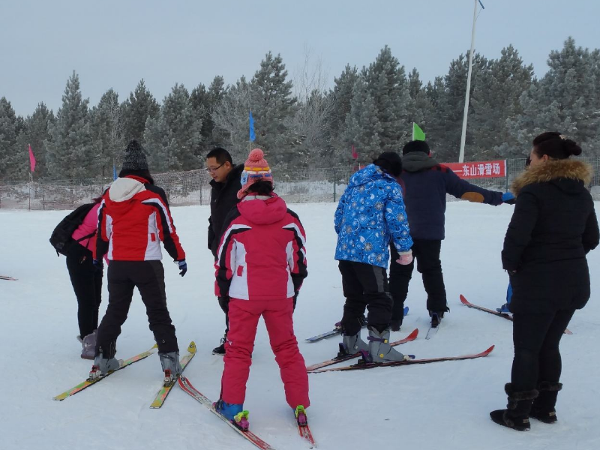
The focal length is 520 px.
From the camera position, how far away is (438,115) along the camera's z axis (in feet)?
121

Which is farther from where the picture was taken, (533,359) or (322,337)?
(322,337)

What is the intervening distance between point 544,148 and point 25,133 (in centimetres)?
4879

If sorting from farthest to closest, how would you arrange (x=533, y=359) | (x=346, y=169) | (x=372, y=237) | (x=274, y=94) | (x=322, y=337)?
(x=274, y=94) > (x=346, y=169) > (x=322, y=337) > (x=372, y=237) > (x=533, y=359)

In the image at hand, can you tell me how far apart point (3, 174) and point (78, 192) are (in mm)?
15036

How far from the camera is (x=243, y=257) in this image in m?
2.99

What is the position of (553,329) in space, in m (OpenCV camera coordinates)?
(1.42, 0.59, 2.91)

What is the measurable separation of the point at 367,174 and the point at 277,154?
85.4 feet

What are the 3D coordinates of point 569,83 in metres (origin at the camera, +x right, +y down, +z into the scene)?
(13.48, -7.07, 25.97)

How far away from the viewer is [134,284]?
3875 millimetres

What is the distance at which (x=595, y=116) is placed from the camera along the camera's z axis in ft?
88.0

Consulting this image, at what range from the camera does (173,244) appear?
381cm

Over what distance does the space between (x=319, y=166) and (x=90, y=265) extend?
113ft

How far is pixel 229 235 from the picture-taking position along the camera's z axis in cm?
300

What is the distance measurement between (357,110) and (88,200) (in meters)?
15.8

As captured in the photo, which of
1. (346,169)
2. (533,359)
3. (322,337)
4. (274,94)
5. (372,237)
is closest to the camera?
(533,359)

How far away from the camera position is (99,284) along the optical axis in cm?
454

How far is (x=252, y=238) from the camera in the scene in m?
2.97

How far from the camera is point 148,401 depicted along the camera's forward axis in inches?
134

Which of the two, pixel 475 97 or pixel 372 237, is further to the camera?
pixel 475 97

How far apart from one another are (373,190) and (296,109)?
88.8 feet

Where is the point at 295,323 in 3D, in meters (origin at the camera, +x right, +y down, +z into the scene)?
(-0.05, 1.08, 5.70)

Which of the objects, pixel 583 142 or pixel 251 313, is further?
pixel 583 142
